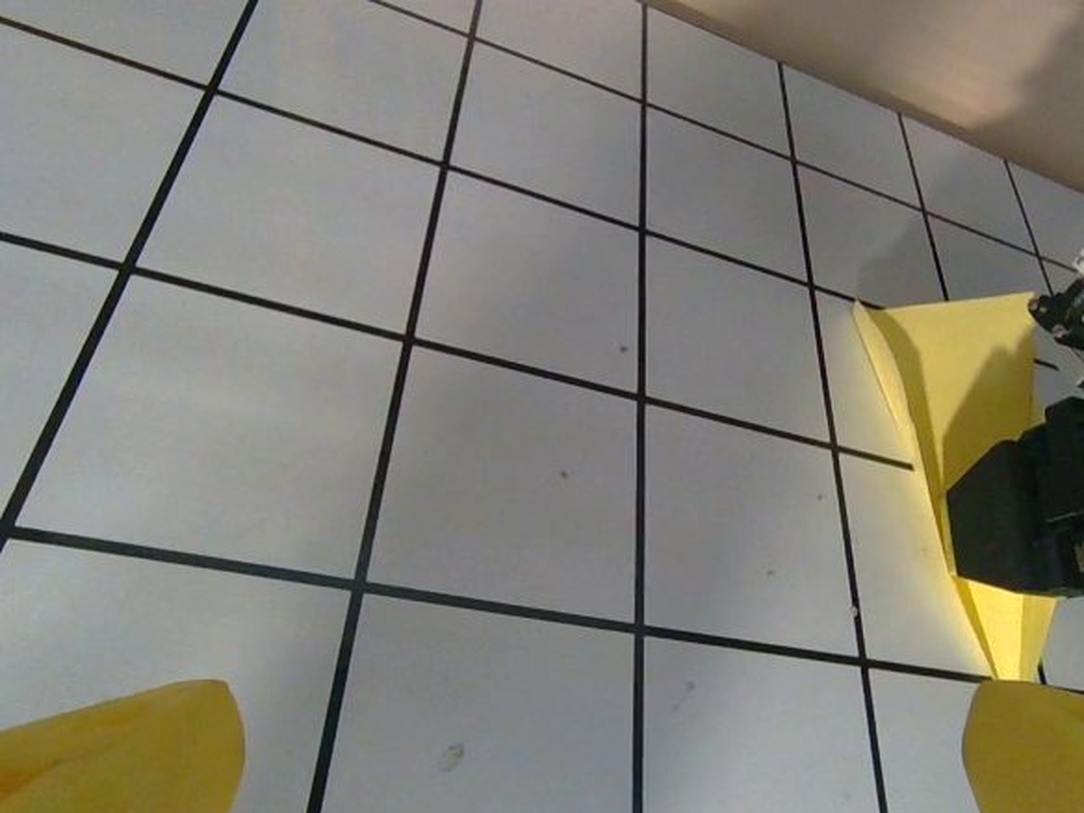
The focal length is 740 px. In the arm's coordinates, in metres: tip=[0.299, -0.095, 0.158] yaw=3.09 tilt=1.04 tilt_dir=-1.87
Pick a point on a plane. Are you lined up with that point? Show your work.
Plane: pixel (964, 398)
Going straight down, the gripper lands at: (400, 806)
Offset right in the picture: about 0.242 m
Offset up in the picture: about 0.186 m
Picture right, in the arm's axes = (cos(yaw), sin(yaw)) = (cos(3.09), sin(3.09)) = (-0.999, 0.052)
Picture up, in the arm's axes = (-sin(yaw), cos(yaw)) = (-0.052, -0.999)
Move = offset right * picture right + offset up * picture up = 0.242 * (-0.999, 0.052) + 0.186 * (-0.052, -0.999) = (-0.251, -0.173) m
Goal = tip + move = (0.299, -0.095) + (-0.251, -0.173) = (0.048, -0.268) m
Distance to move = sqrt((-0.251)^2 + (-0.173)^2) = 0.305 m
Lined up (within 0.02 m)? 0.305 >= 0.02, so no
